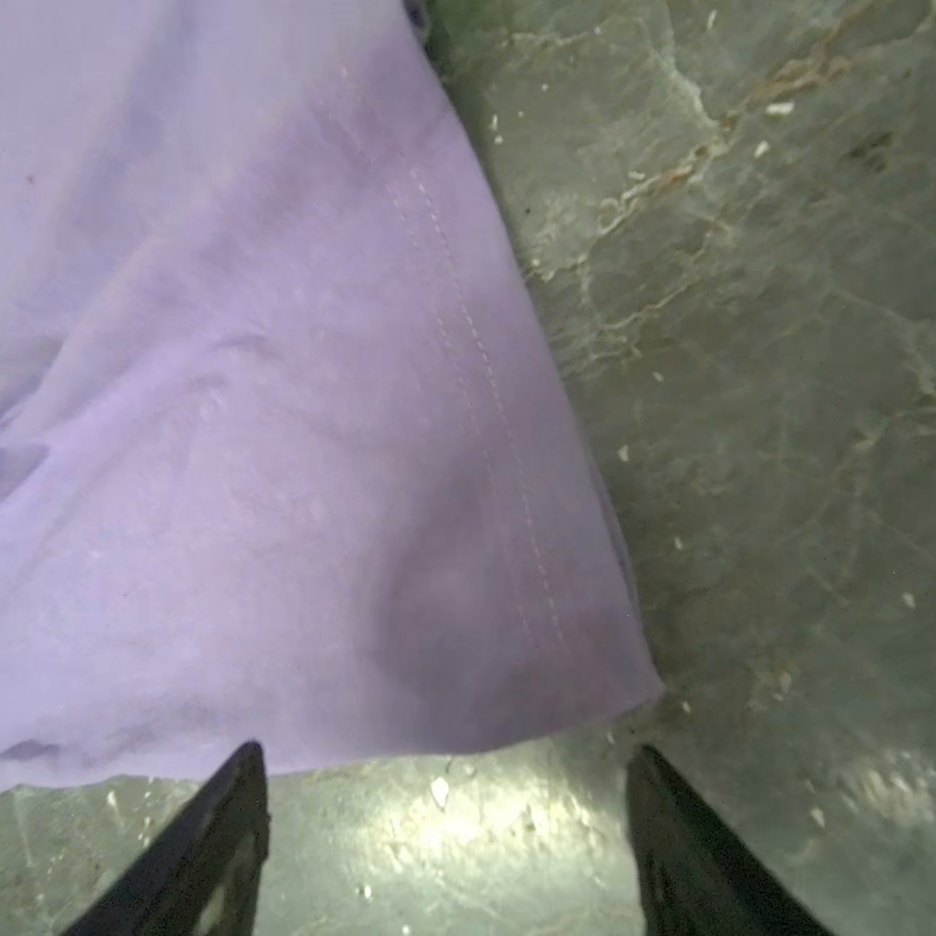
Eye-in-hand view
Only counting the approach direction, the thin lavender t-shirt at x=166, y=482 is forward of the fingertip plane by 0.056 m.
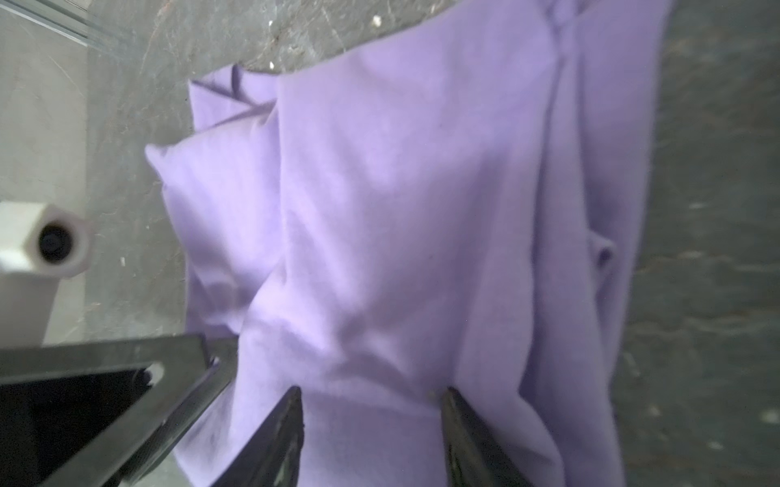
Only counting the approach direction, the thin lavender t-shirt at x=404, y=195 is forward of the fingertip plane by 0.035 m.
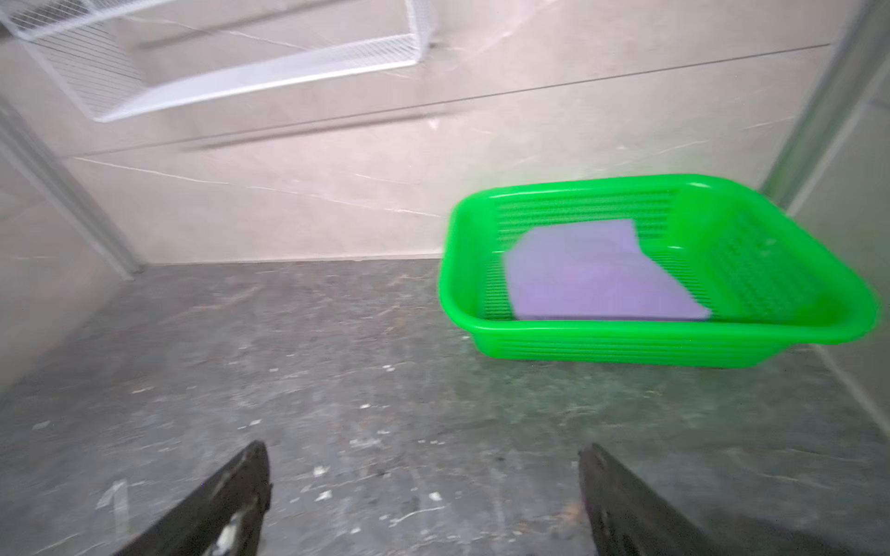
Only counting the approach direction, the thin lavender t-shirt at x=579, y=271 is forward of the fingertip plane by 0.309 m.
